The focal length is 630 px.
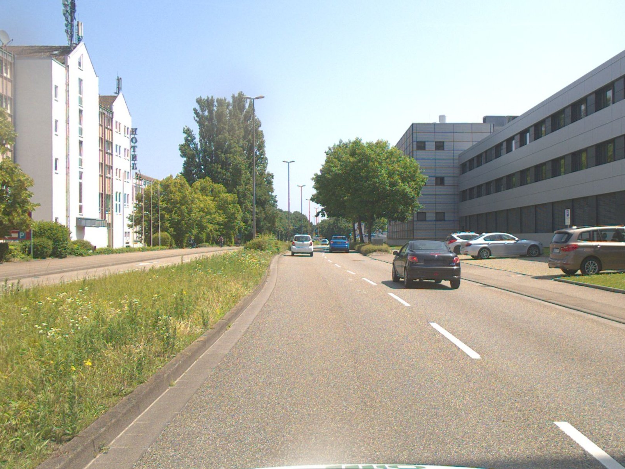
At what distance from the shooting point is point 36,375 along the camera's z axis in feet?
18.0

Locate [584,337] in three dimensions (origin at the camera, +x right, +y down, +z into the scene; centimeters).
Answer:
(428, 155, 974)

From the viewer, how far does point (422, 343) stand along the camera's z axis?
9.06m

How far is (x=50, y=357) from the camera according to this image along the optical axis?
18.7ft

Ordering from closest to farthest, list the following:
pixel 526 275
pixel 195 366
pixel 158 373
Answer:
pixel 158 373, pixel 195 366, pixel 526 275

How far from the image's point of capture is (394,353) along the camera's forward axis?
835 cm

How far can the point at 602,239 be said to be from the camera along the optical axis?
20.8 metres

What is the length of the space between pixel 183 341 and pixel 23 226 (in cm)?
3225

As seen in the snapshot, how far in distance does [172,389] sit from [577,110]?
43.1 metres

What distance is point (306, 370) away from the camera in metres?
7.32

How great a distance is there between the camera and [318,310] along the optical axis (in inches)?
519

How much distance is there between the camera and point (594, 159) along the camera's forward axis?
131 feet

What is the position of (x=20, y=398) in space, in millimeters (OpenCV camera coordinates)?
(-2258, 1207, 5010)

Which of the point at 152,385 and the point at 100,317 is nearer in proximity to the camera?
the point at 152,385

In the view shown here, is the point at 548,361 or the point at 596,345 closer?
the point at 548,361

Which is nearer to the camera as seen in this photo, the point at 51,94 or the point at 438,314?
the point at 438,314

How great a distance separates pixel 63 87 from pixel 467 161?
148 feet

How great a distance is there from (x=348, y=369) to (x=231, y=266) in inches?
616

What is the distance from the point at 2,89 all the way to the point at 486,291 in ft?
164

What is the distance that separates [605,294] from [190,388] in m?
12.5

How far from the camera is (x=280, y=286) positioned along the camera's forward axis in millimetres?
19353

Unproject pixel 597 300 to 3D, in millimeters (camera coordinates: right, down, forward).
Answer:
(6697, 1483, 14536)

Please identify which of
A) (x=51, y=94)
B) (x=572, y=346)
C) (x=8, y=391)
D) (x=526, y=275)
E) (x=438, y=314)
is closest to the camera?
(x=8, y=391)
